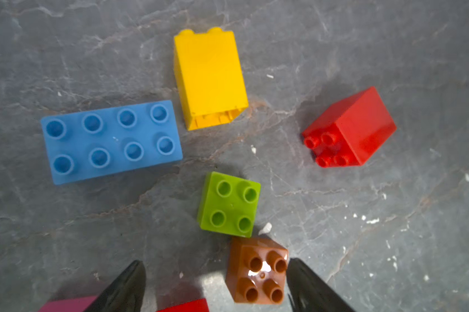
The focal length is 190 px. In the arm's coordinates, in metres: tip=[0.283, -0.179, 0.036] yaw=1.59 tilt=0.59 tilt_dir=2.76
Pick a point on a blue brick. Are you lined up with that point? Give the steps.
Blue brick: pixel (110, 141)
Going straight down, the gripper lands at: (203, 252)
Offset right in the image ≈ -0.052 m
Offset up in the image ≈ 0.063 m
Image right, in the arm's axes = (cos(yaw), sin(yaw)) = (cos(1.59), sin(1.59)) = (-0.019, 1.000)
Image up, in the arm's axes = (-sin(yaw), cos(yaw)) = (-1.000, -0.019)
Move = offset right * image right + offset up * image up = -0.052 * (-0.019, 1.000) + 0.063 * (-1.000, -0.019) = (-0.062, -0.053) m
New position = tip + move = (0.283, -0.179) + (-0.062, -0.053) = (0.221, -0.232) m
Length of the move = sqrt((-0.062)^2 + (-0.053)^2) = 0.082 m
Lined up (within 0.02 m)? 0.082 >= 0.02, so no
